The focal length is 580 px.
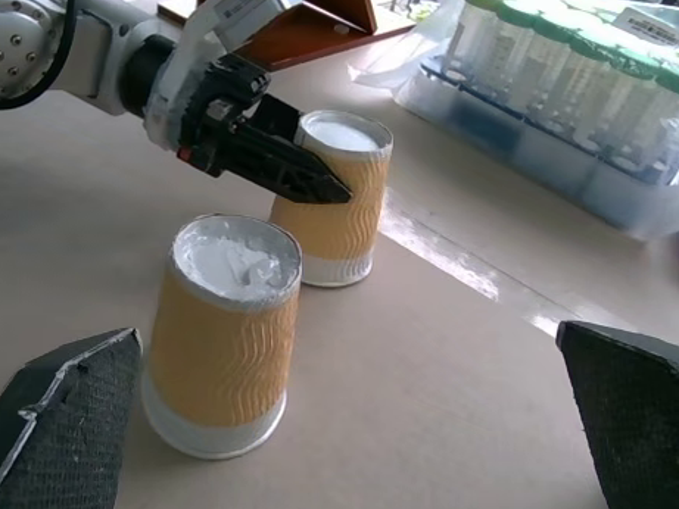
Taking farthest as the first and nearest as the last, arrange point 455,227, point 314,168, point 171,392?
point 455,227 > point 314,168 > point 171,392

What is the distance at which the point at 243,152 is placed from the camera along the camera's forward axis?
0.33m

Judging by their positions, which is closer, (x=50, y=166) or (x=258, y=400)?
(x=258, y=400)

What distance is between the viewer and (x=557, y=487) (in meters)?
0.31

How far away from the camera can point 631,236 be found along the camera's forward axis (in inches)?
22.94

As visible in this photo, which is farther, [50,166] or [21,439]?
[50,166]

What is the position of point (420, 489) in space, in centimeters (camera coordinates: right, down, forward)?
(4.0, 11.6, 28.6)

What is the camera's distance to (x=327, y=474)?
0.28 metres

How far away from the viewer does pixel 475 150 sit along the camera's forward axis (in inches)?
25.15

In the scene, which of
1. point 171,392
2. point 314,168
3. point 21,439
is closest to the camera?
point 21,439

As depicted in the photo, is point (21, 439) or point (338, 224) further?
point (338, 224)

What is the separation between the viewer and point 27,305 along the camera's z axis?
30.1 centimetres

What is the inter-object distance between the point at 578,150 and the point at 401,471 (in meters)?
0.41

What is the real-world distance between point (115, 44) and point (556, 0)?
447 mm

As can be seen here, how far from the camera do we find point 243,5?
306 millimetres

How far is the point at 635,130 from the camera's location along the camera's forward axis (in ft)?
1.82

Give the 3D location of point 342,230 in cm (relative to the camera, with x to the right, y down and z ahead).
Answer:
(0.1, -1.5, 36.3)

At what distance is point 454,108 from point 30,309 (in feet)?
1.59

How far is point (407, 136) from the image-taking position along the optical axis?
62.0cm

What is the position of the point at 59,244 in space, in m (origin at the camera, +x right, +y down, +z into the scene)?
(-0.170, -0.006, 0.342)

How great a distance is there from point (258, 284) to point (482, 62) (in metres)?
0.46

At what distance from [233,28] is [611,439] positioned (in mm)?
285
